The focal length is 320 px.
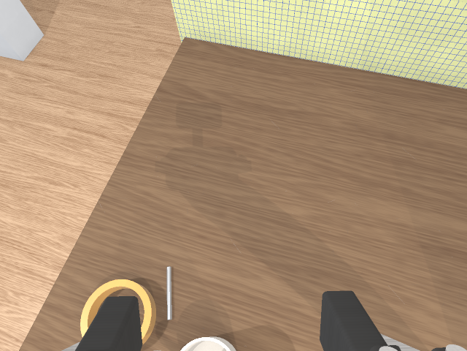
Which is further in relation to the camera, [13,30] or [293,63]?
[13,30]

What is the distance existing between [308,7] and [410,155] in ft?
0.99

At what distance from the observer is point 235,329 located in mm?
431

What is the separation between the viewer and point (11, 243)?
4.232 feet

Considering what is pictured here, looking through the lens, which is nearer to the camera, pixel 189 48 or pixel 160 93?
pixel 160 93

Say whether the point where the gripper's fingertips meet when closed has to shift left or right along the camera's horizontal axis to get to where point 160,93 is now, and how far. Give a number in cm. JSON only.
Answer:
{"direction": "left", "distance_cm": 14.0}

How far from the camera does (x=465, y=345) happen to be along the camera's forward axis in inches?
16.10

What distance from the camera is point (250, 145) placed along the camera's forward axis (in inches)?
21.94

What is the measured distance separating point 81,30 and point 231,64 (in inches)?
62.51

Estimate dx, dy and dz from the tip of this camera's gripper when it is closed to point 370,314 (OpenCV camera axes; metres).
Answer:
(0.185, 0.143, 0.332)

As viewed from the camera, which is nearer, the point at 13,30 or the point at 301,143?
the point at 301,143

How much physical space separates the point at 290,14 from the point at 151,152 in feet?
1.13

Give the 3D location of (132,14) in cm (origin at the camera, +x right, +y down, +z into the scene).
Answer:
(-59.2, -93.9, 187.1)

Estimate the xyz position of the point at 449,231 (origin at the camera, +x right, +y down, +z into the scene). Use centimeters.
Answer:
(32.0, 8.3, 47.3)

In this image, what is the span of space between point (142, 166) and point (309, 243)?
305 millimetres

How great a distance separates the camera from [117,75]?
5.466 ft

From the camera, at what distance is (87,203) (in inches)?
53.18

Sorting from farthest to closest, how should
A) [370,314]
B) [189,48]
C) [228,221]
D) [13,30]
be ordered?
[13,30] → [189,48] → [228,221] → [370,314]

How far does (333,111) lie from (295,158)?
4.86 inches

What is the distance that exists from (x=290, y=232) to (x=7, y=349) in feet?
3.94

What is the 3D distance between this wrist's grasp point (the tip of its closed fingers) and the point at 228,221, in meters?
0.40

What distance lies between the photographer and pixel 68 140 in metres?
1.50

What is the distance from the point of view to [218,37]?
0.66 meters

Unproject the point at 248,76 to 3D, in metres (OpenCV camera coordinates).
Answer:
(0.028, -0.195, 0.628)

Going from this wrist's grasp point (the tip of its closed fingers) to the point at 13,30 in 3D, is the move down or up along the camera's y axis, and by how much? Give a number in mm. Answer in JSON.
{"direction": "up", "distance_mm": 787}

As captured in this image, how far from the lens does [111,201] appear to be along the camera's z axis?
52.4 centimetres

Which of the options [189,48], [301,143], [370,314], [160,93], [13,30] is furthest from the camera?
[13,30]
